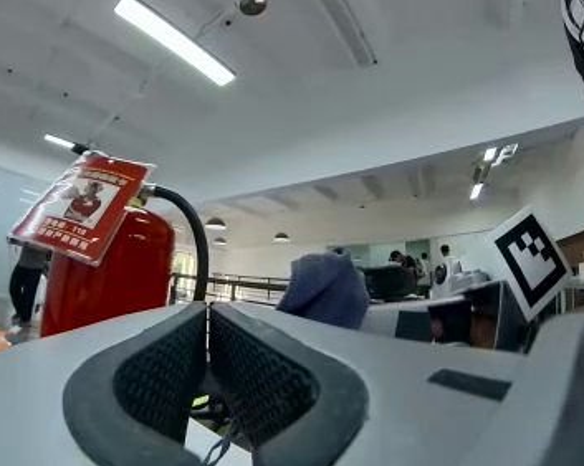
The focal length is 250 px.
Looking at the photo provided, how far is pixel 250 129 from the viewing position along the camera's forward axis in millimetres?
3557

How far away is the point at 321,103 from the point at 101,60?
320.3cm

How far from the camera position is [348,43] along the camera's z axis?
8.035 ft

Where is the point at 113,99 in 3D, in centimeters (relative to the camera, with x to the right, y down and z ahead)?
(-294.9, -224.6, 309.9)

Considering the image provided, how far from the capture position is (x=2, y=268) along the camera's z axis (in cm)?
266.3

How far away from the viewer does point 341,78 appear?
296.1 centimetres

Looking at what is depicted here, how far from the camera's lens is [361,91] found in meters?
2.850

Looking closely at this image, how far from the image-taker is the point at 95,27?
1.770m

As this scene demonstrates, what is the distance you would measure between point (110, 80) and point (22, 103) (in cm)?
210.6

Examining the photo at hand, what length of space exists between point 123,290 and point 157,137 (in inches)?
209.17

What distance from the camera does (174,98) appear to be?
3.358 meters

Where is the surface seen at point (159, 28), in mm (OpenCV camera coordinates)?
(-938, -1602, 1349)

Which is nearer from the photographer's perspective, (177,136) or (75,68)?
(75,68)

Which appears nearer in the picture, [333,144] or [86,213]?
[86,213]

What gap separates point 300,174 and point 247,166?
86.1 cm

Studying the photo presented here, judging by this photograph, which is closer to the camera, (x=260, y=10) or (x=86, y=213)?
(x=86, y=213)

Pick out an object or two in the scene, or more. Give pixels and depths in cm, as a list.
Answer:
- extinguisher [110,273]: 19.1 cm

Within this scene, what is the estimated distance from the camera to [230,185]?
3667mm
